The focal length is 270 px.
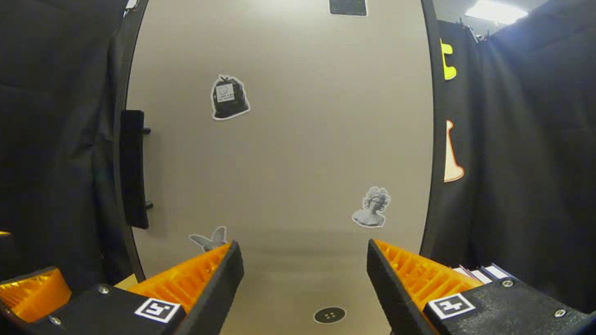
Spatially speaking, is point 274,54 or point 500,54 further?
point 500,54

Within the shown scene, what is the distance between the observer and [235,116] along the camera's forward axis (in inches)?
10.23

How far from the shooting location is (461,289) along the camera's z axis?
0.083 m

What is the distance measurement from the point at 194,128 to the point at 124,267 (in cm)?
103.4

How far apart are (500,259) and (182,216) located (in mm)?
997

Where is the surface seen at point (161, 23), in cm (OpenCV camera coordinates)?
(-17.6, -19.6, 24.5)

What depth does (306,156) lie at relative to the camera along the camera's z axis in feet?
0.865

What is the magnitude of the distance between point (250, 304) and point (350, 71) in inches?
13.65

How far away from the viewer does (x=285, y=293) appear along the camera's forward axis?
29.4 cm

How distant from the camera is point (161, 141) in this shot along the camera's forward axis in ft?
0.876

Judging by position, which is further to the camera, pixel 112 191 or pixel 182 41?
pixel 112 191

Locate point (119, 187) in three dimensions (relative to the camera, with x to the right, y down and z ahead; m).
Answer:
(-0.208, 0.036, 0.251)

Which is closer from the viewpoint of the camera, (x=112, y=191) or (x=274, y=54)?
(x=274, y=54)

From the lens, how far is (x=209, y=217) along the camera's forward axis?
279 mm

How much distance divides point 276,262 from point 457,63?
4.122 feet

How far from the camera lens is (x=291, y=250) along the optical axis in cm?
28.2

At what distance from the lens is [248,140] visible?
26.4 centimetres

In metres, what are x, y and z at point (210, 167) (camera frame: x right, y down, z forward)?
(-0.095, 0.003, 0.270)

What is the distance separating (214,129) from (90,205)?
88.2 cm

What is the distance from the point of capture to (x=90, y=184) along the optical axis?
0.755 metres

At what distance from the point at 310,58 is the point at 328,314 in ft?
1.190
